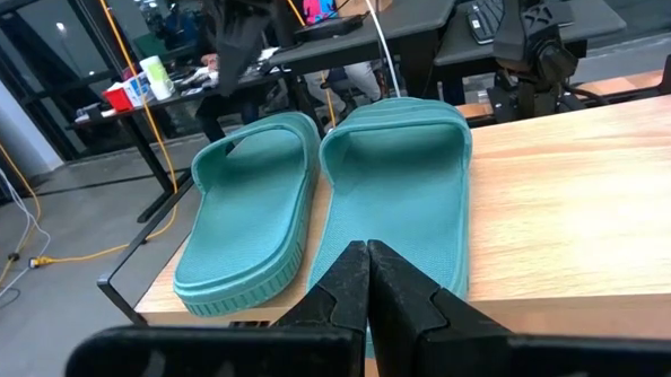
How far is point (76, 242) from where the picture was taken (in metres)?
2.60

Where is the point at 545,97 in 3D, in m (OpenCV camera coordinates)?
(0.312, -0.135, 0.544)

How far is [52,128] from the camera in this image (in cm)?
388.8

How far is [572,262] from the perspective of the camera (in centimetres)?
19.1

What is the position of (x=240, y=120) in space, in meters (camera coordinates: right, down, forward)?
(-0.701, -0.501, 2.678)

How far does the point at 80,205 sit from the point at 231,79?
3532 millimetres

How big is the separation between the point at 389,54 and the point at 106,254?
91.36 inches

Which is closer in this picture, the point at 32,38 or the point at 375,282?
the point at 375,282

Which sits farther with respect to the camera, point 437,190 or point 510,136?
point 510,136

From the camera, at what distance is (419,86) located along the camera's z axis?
2.979 feet

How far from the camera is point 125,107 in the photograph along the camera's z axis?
81.36 inches

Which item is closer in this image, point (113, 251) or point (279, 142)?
point (279, 142)

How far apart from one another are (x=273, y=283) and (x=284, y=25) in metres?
0.92

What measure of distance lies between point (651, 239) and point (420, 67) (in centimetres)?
75.9

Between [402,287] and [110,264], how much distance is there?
8.570 feet

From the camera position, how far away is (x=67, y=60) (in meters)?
3.56

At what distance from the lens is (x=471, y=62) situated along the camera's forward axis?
806 mm

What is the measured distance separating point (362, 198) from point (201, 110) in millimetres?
2520

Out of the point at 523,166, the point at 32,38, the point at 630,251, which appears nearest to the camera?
the point at 630,251

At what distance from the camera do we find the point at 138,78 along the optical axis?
2019 mm

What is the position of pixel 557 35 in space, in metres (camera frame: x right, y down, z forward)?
(0.305, -0.211, 0.503)

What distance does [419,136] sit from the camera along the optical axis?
267 mm

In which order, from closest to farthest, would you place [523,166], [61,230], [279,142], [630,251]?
[630,251]
[523,166]
[279,142]
[61,230]
